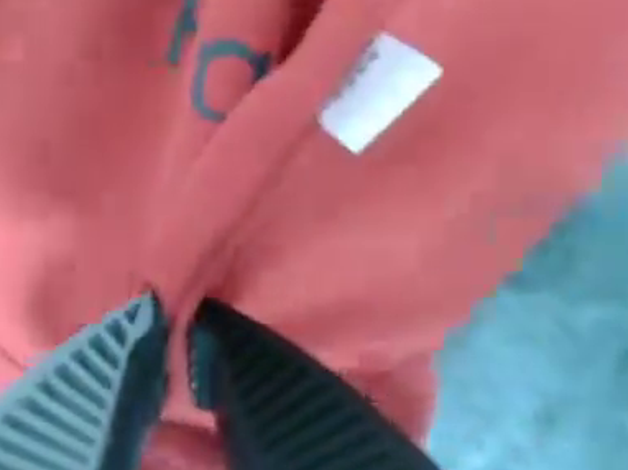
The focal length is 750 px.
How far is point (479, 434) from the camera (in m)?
0.185
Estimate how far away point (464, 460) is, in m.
0.189
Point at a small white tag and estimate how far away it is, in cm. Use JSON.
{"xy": [377, 91], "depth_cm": 14.4}
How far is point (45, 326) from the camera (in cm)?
15.6
